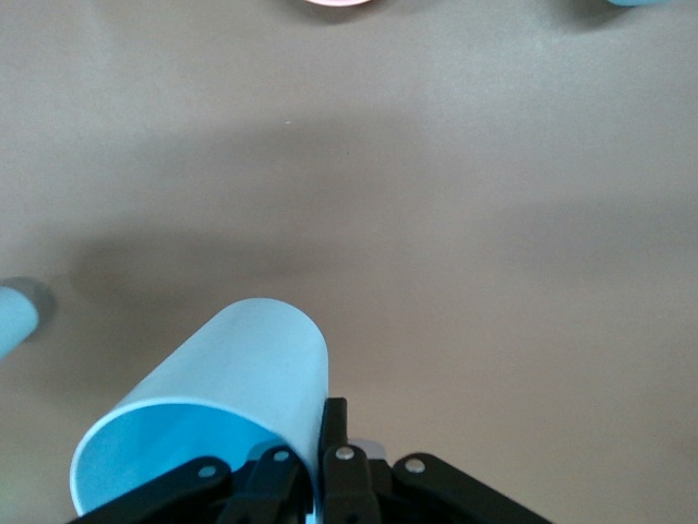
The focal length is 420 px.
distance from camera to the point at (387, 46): 0.35 meters
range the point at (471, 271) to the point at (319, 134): 0.19 meters
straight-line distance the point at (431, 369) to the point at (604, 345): 0.18 meters
